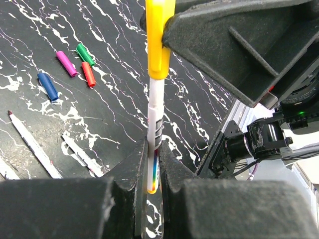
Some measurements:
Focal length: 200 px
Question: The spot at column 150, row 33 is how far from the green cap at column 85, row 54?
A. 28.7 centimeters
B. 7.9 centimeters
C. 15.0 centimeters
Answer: A

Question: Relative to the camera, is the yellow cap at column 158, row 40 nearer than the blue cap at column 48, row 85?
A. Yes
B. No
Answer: A

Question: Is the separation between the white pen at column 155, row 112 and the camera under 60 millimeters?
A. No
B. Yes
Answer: A

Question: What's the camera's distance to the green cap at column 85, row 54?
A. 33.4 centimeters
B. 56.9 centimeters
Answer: A

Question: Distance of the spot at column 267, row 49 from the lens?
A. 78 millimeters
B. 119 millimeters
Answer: B

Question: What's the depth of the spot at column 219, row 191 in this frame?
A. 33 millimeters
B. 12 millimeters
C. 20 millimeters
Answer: A

